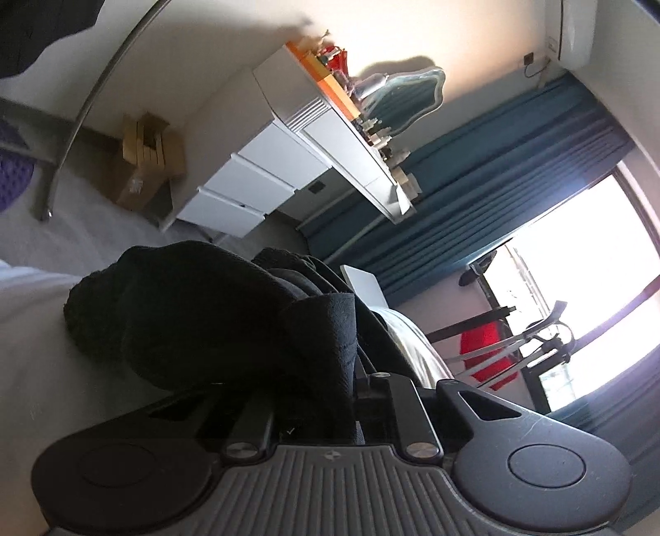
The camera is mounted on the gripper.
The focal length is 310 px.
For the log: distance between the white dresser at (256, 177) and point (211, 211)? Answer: 9.4 inches.
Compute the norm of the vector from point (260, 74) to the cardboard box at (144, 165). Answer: 22.2 inches.
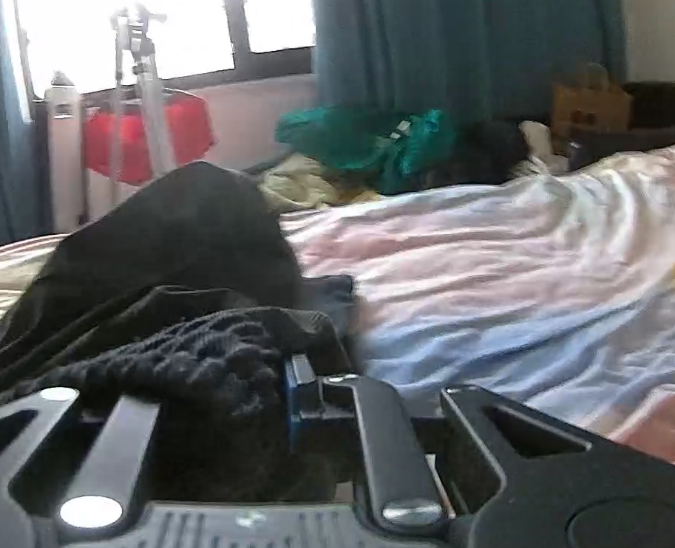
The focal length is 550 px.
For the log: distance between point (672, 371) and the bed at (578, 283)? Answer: 8.0 inches.
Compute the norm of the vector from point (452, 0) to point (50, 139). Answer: 55.1 inches.
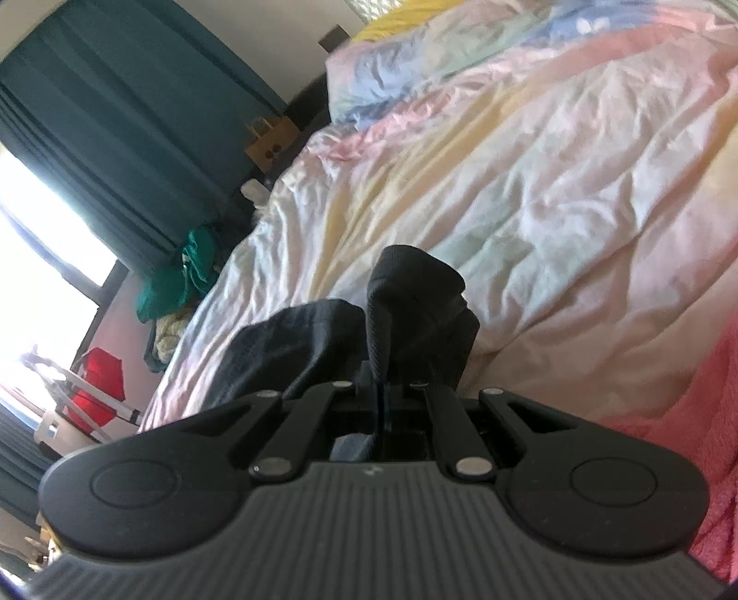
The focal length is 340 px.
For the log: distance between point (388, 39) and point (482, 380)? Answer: 35.0 inches.
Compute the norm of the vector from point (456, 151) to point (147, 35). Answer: 78.7 inches.
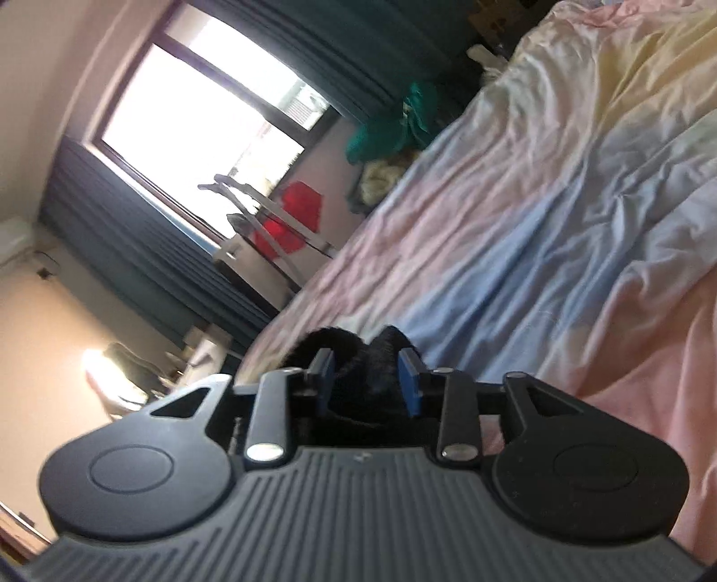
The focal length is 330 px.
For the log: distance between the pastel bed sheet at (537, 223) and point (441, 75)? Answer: 49.3 inches.
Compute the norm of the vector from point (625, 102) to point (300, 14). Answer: 66.3 inches.
